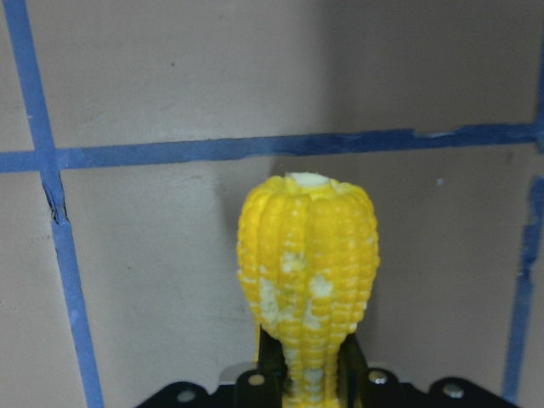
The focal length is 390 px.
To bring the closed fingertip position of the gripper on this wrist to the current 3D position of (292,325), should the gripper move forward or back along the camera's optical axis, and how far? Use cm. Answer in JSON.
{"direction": "back", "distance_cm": 1.9}

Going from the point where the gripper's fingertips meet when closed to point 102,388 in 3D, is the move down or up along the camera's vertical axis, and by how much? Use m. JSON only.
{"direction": "down", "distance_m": 0.051}

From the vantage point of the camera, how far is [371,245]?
0.143m

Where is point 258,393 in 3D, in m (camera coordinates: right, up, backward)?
(-0.005, -0.054, -0.111)

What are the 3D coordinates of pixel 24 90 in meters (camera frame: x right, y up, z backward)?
(-0.119, 0.053, -0.185)

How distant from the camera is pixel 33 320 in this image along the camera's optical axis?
0.219m

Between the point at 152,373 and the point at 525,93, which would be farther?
the point at 152,373

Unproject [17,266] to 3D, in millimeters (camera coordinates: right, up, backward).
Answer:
(-139, -34, -210)

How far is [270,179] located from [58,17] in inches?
4.84

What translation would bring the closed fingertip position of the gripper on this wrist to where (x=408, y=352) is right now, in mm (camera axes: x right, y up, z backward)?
(64, -27, -64)

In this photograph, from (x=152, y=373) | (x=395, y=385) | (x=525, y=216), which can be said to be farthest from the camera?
(x=152, y=373)

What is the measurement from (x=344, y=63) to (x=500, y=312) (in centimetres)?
15.9

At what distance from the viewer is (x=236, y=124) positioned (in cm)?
18.9

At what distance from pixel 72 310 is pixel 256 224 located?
0.457 ft

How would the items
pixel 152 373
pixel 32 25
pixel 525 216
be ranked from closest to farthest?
pixel 32 25 < pixel 525 216 < pixel 152 373

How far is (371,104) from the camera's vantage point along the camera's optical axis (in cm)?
18.6

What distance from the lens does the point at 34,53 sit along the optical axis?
0.180 metres

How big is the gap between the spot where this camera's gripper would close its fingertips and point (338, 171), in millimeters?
84

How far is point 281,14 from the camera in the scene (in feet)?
0.575

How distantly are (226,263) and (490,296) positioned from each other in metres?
0.145

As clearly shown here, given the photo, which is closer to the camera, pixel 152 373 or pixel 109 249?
pixel 109 249

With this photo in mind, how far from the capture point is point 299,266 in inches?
5.36

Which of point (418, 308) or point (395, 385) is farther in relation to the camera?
point (418, 308)

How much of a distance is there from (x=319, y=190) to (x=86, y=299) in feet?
0.493

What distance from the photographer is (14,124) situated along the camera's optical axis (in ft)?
0.622

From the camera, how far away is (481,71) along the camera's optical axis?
182 millimetres

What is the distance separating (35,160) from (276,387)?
162 mm
